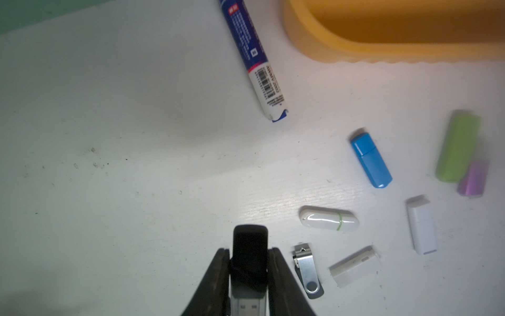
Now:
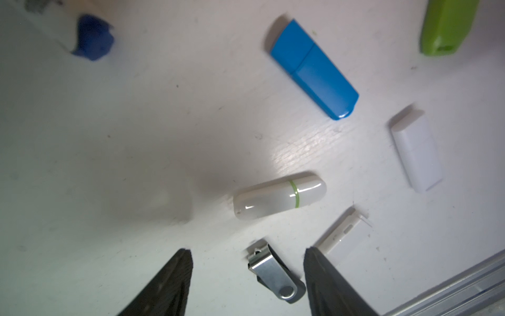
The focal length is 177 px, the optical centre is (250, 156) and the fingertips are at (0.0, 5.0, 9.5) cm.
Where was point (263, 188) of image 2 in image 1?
[321, 210]
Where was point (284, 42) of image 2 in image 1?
[360, 141]
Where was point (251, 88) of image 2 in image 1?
[334, 155]
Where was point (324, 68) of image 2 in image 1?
[377, 160]
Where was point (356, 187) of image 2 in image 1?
[377, 233]
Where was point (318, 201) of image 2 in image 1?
[350, 232]
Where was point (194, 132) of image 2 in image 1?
[296, 166]
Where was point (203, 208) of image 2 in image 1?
[283, 209]
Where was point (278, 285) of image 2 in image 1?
[308, 279]
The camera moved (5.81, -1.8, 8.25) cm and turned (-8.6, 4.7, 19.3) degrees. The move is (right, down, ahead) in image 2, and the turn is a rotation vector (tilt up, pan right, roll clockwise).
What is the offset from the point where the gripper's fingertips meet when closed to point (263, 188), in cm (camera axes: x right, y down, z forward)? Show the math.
Match in image 1: (321, 210)
Lens distortion: small
Without the rotation = (321, 210) rotated by (8.6, -4.7, -19.3) degrees = (312, 159)
Parallax in x = 312 - 263 = 49 px
Pixels from centre = 312 - 250 = 62 px
Depth = (focal length · move right - pixels from centre · move ahead) / parallax = (177 · 5.81 - 62 · 8.25) / 49 = (1028.37 - 511.5) / 49 = 516.87 / 49 = 10.5 cm
Right of the camera = (x - centre x) · depth / focal length = (263 - 250) · 10.5 / 177 = 0.8 cm
Down from the camera = (y - centre y) · depth / focal length = (188 - 156) · 10.5 / 177 = 1.9 cm
Offset = (right, down, depth) - fingertips = (0.8, 1.9, 10.5) - (0.0, 5.0, 9.5) = (0.8, -3.1, 1.0) cm
Between the fingers? no
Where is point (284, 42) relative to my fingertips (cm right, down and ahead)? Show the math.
Match in image 1: (360, 141)
Lens distortion: small
Without the rotation = (360, 141) rotated by (8.6, -4.7, -19.3) degrees = (330, 82)
Parallax in x = 330 - 284 = 46 px
Pixels from centre = 330 - 250 = 80 px
Depth = (focal length · move right - pixels from centre · move ahead) / parallax = (177 · 5.81 - 80 · 8.25) / 46 = (1028.37 - 660) / 46 = 368.37 / 46 = 8.0 cm
Right of the camera ≈ 1.6 cm
Down from the camera ≈ -4.8 cm
Offset = (right, down, depth) - fingertips = (1.6, -4.8, 8.0) - (0.0, 5.0, 9.5) = (1.6, -9.8, -1.5) cm
Between the fingers? no
